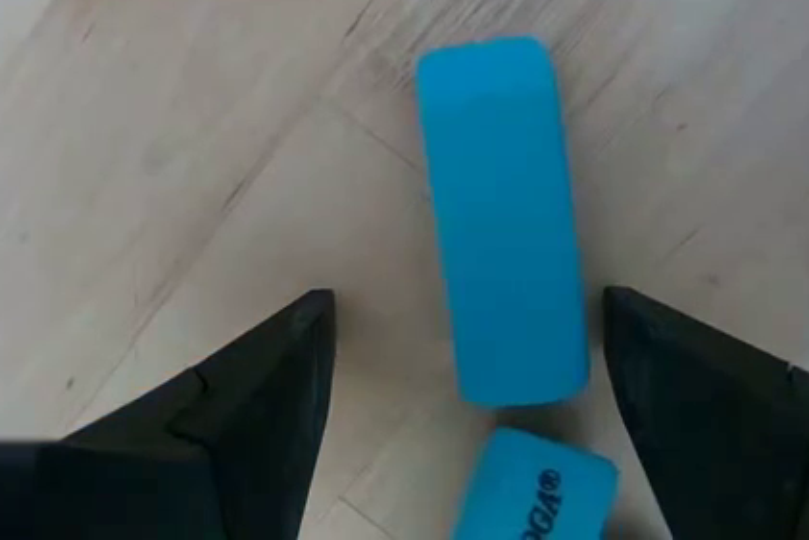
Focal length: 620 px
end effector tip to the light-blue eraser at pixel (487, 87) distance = 4.2 centimeters
